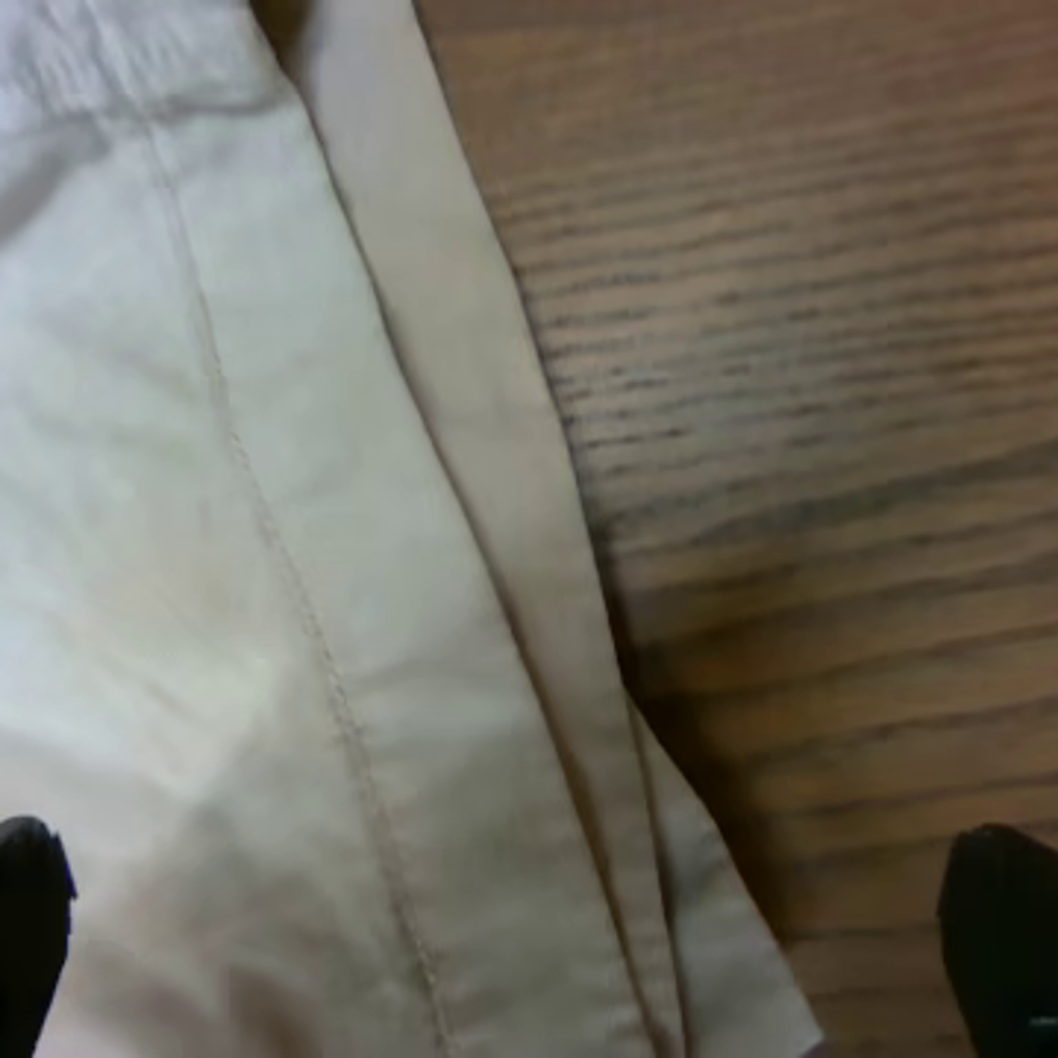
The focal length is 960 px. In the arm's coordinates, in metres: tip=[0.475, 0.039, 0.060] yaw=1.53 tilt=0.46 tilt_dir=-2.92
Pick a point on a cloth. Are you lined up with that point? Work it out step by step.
Cloth: at (24, 553)
Going straight down, the gripper lands at: (555, 734)
Gap right in the picture ≈ -0.101 m
Gap up in the picture ≈ 0.030 m
Picture right, in the arm's axes = (cos(yaw), sin(yaw)) = (cos(1.53), sin(1.53)) = (0.041, 0.999)
Picture up, in the arm's axes = (-sin(yaw), cos(yaw)) = (-0.999, 0.041)
Move = gap right × picture right + gap up × picture up = -0.101 × (0.041, 0.999) + 0.030 × (-0.999, 0.041) = (-0.034, -0.100) m
New position = tip + move = (0.475, 0.039) + (-0.034, -0.100) = (0.441, -0.061) m
Distance to move = √((-0.034)² + (-0.100)²) = 0.106 m
Lined up (within 0.02 m)? 0.106 ≥ 0.02, so no
